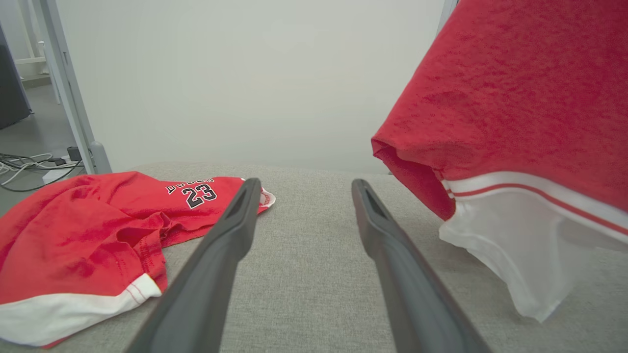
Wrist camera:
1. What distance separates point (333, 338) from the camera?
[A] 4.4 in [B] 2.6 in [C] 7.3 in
C
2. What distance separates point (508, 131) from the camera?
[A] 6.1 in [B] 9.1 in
A
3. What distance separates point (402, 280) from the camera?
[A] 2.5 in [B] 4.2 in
A
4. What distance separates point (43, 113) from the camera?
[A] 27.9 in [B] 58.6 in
B
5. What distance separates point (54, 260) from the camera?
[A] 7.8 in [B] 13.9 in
A
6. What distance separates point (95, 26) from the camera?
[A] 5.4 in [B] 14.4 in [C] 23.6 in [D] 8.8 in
C
